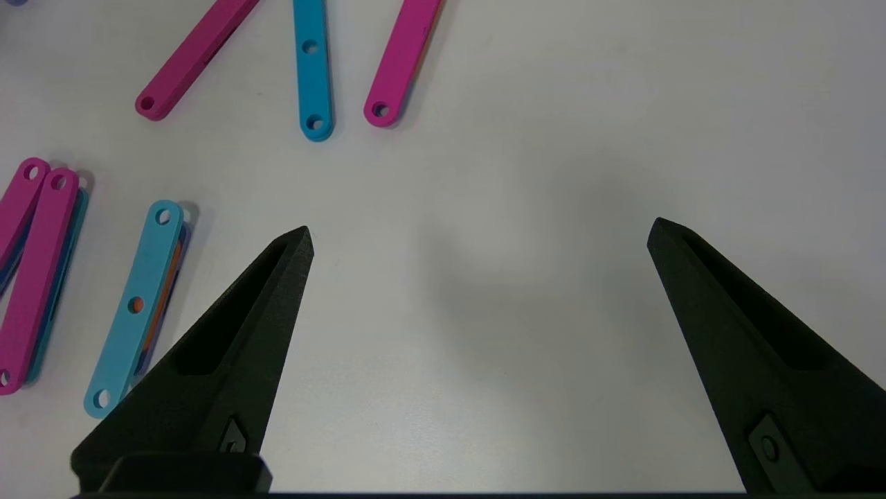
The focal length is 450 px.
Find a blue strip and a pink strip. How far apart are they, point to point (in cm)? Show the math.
Blue strip: pixel (118, 359), depth ≈ 23.5 cm
Pink strip: pixel (413, 26), depth ≈ 25.4 cm
Difference across the image ≈ 24.0 cm
Depth difference = 25.4 − 23.5 = 1.9 cm
Total distance = √(difference across the image² + depth difference²) = √(24.0² + 1.9²) = 24.1 cm
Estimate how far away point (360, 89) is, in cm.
26.5
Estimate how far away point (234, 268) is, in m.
0.251
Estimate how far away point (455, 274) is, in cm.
23.6
